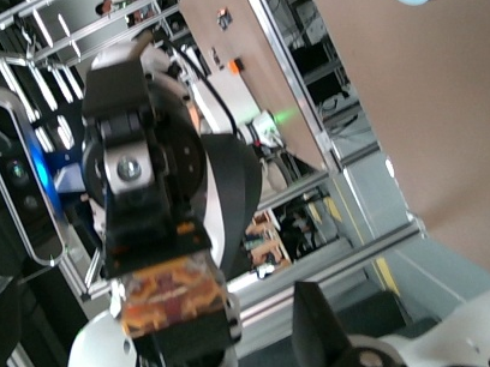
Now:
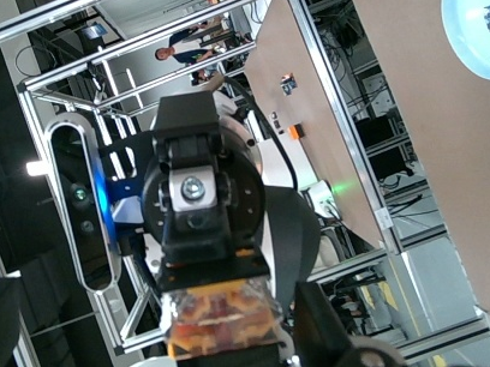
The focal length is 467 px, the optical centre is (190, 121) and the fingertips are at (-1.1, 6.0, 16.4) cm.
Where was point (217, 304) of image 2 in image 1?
[163, 282]
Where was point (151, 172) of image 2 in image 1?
[87, 142]
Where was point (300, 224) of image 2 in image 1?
[242, 168]
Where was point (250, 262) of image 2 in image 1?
[191, 237]
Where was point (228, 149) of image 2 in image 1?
[163, 111]
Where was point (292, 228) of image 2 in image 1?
[234, 172]
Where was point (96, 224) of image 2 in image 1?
[39, 199]
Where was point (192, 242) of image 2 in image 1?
[133, 225]
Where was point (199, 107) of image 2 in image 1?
[128, 80]
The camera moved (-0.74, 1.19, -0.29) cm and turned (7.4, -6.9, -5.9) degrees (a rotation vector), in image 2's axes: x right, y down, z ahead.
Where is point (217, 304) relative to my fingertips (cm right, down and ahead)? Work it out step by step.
Match in image 1: (163, 282)
Lens distortion: small
With the camera's turn undone = (163, 282) rotated by (-7.4, 6.9, 5.9) degrees = (199, 352)
Shift in y = 352 - 304 = 48 px
Pixels from centre = 352 - 121 = 231 px
Depth = (focal length · move down - pixels from centre · move ahead) / shift = (467 · 1.19 - 231 · (-0.29)) / 48 = (555.73 - (-66.99)) / 48 = 622.72 / 48 = 13.0 cm
Right of the camera = (x - centre x) · depth / focal length = (217 - 190) · 13.0 / 467 = 0.8 cm
Down from the camera = (y - centre y) · depth / focal length = (304 - 121) · 13.0 / 467 = 5.1 cm
Offset = (right, down, depth) - fingertips = (0.8, 5.1, 13.0) - (-1.1, 6.0, 16.4) = (1.9, -0.9, -3.4) cm
Would closing now pinch that exact spot? maybe
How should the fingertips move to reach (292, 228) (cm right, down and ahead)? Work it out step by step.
Match in image 1: (234, 172)
Lens distortion: small
With the camera's turn undone = (234, 172) rotated by (-7.4, 6.9, 5.9) degrees = (284, 243)
Shift in y = 243 - 228 = 15 px
Pixels from centre = 243 - 121 = 122 px
Depth = (focal length · move down - pixels from centre · move ahead) / shift = (467 · 1.19 - 122 · (-0.29)) / 15 = (555.73 - (-35.38)) / 15 = 591.11 / 15 = 39.4 cm
Right of the camera = (x - centre x) · depth / focal length = (292 - 190) · 39.4 / 467 = 8.6 cm
Down from the camera = (y - centre y) · depth / focal length = (228 - 121) · 39.4 / 467 = 9.0 cm
Offset = (right, down, depth) - fingertips = (8.6, 9.0, 39.4) - (-1.1, 6.0, 16.4) = (9.7, 3.0, 23.0) cm
Would closing now pinch that exact spot? no
